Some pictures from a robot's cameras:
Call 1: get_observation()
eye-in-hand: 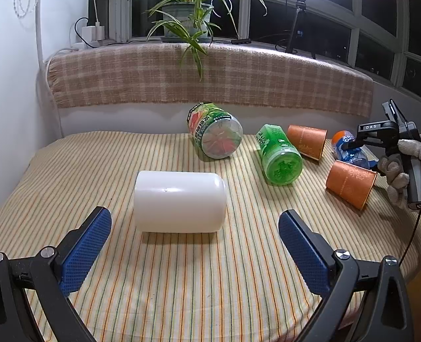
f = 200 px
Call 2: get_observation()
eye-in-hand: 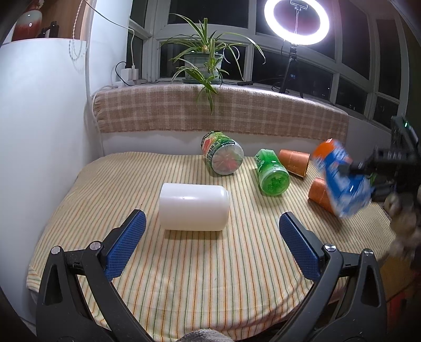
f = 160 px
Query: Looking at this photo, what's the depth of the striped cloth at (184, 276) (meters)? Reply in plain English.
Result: Roughly 0.175 metres from the viewpoint.
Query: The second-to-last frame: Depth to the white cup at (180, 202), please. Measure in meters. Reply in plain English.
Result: 0.203 metres, roughly.
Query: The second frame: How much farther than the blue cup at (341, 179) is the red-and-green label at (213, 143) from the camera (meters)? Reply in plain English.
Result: Estimated 0.186 metres.
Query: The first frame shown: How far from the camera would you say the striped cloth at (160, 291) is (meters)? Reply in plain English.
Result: Roughly 0.178 metres from the viewpoint.
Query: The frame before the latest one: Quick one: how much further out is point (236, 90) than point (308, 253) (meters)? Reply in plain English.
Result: Around 0.355 metres deeper.
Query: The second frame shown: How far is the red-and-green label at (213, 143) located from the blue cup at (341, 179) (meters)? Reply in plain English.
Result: 0.264 metres or so.
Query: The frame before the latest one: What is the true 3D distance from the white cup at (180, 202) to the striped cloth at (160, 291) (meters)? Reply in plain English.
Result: Approximately 0.098 metres.
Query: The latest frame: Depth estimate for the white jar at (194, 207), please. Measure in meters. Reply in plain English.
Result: The camera is 0.211 metres from the white jar at (194, 207).
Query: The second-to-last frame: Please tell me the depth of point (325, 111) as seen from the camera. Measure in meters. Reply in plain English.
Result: I'd say 0.494 metres.
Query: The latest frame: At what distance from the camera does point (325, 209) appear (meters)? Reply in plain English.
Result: Around 0.288 metres.
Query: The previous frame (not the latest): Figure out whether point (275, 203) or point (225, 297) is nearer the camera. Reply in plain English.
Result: That's point (225, 297).
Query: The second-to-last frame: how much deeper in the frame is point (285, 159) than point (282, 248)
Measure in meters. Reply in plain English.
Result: It's 0.067 metres deeper.
